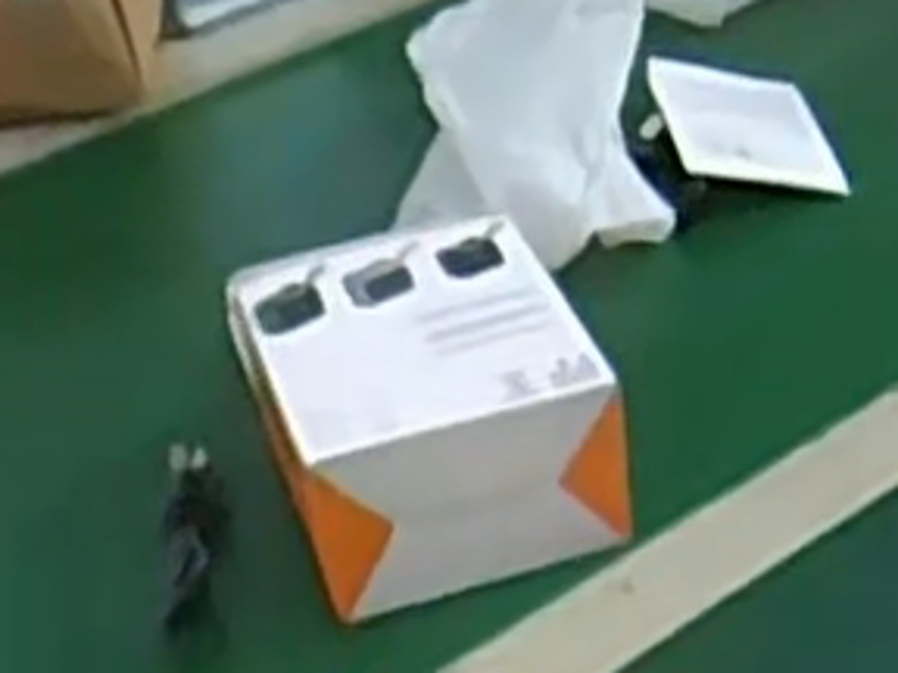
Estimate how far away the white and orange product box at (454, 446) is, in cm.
65.5
